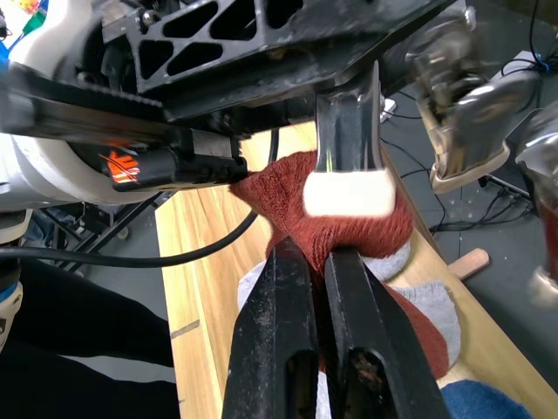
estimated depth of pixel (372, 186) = 0.081 m
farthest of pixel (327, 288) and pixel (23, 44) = pixel (23, 44)
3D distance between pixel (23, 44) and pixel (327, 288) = 0.108 m
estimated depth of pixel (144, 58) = 0.082 m
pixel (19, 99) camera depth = 0.063 m
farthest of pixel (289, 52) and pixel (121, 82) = pixel (121, 82)
